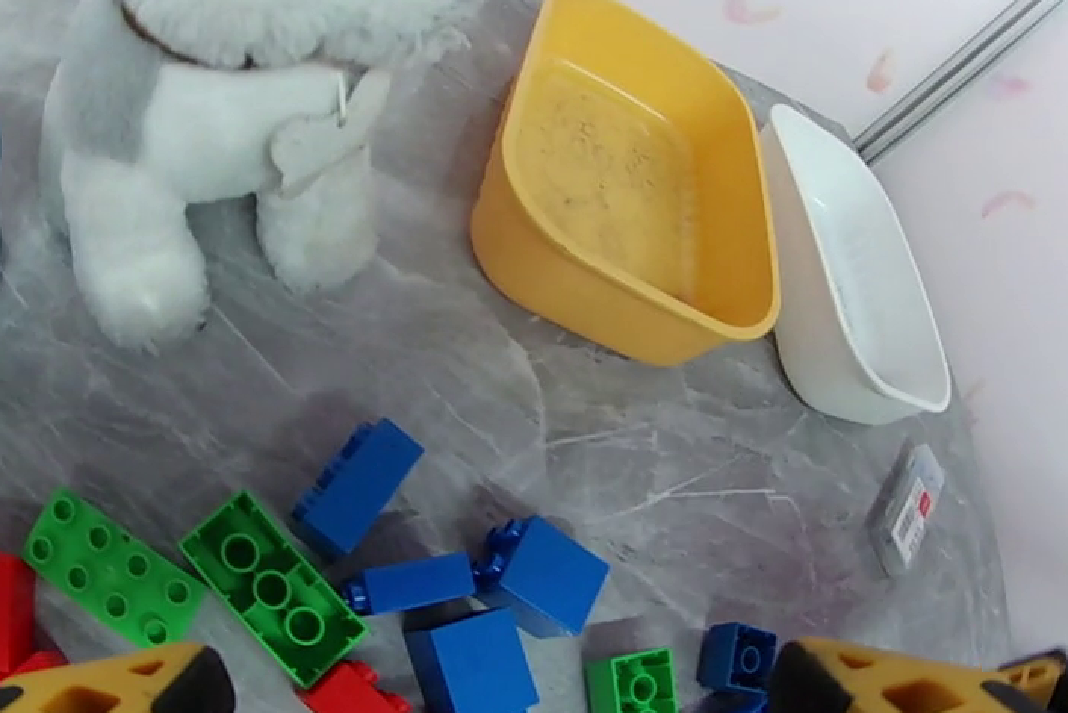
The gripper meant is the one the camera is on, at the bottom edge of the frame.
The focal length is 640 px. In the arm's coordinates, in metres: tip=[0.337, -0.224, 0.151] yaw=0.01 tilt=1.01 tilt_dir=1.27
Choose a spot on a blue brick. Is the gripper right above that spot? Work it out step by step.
Blue brick: at (536, 572)
Spot straight below the gripper: (351, 670)
Offset right in the picture ≈ 0.065 m
Offset up in the picture ≈ 0.038 m
Picture right, in the arm's axes = (cos(yaw), sin(yaw)) = (cos(0.01), sin(0.01)) = (1.000, 0.010)
Picture up, in the arm's axes = (-sin(yaw), cos(yaw)) = (-0.010, 1.000)
Move = offset right × picture right + offset up × picture up = 0.065 × (1.000, 0.010) + 0.038 × (-0.010, 1.000) = (0.065, 0.039) m
New position = tip + move = (0.337, -0.224) + (0.065, 0.039) = (0.402, -0.185) m
Distance to move = √(0.065² + 0.039²) = 0.076 m
Lined up (within 0.02 m)? 0.076 ≥ 0.02, so no
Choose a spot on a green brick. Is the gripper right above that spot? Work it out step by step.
Green brick: at (124, 582)
Spot straight below the gripper: (351, 670)
Offset right in the picture ≈ -0.077 m
Offset up in the picture ≈ 0.019 m
Picture right, in the arm's axes = (cos(yaw), sin(yaw)) = (cos(0.01), sin(0.01)) = (1.000, 0.010)
Picture up, in the arm's axes = (-sin(yaw), cos(yaw)) = (-0.010, 1.000)
Move = offset right × picture right + offset up × picture up = -0.077 × (1.000, 0.010) + 0.019 × (-0.010, 1.000) = (-0.077, 0.018) m
New position = tip + move = (0.337, -0.224) + (-0.077, 0.018) = (0.260, -0.206) m
Distance to move = √((-0.077)² + 0.018²) = 0.079 m
Lined up (within 0.02 m)? 0.079 ≥ 0.02, so no
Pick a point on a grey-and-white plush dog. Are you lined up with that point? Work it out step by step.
Grey-and-white plush dog: at (242, 29)
Spot straight below the gripper: (351, 670)
Offset right in the picture ≈ -0.070 m
Offset up in the picture ≈ 0.128 m
Picture right, in the arm's axes = (cos(yaw), sin(yaw)) = (cos(0.01), sin(0.01)) = (1.000, 0.010)
Picture up, in the arm's axes = (-sin(yaw), cos(yaw)) = (-0.010, 1.000)
Move = offset right × picture right + offset up × picture up = -0.070 × (1.000, 0.010) + 0.128 × (-0.010, 1.000) = (-0.071, 0.127) m
New position = tip + move = (0.337, -0.224) + (-0.071, 0.127) = (0.266, -0.097) m
Distance to move = √((-0.071)² + 0.127²) = 0.145 m
Lined up (within 0.02 m)? 0.145 ≥ 0.02, so no
